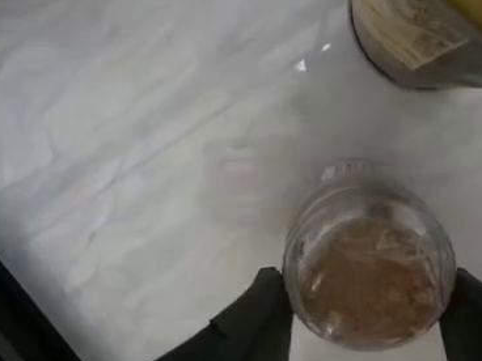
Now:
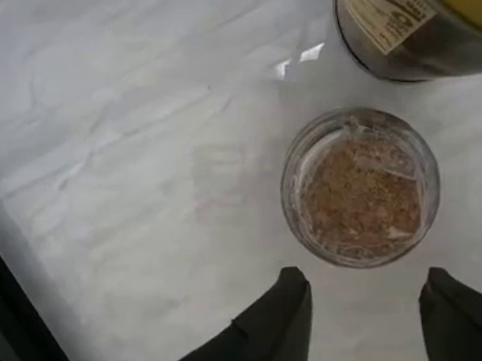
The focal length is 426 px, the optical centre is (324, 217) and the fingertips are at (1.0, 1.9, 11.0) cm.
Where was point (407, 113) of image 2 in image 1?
[438, 121]
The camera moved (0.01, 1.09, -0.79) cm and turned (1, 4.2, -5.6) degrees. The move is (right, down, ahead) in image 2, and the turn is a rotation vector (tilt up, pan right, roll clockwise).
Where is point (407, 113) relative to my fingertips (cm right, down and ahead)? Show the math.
Same point in image 1: (438, 121)
Lens distortion: small
With the camera's turn undone = (438, 121) rotated by (-1, -4.2, 5.6) degrees = (413, 140)
Shift in y = 140 − 113 = 27 px
Pixels from centre = 140 − 217 = -77 px
Depth = (focal length × move down − pixels from centre × move ahead) ÷ shift = (426 × 1.09 − (-77) × (-0.79)) ÷ 27 = (464.34 − 60.83) ÷ 27 = 403.51 ÷ 27 = 14.9 cm
Right of the camera = (x − centre x) × depth ÷ focal length = (407 − 324) × 14.9 ÷ 426 = 2.9 cm
Down from the camera = (y − centre y) × depth ÷ focal length = (113 − 217) × 14.9 ÷ 426 = -3.6 cm
Offset = (right, down, depth) − fingertips = (2.9, -3.6, 14.9) − (1.0, 1.9, 11.0) = (1.9, -5.5, 3.9) cm
Between the fingers? no
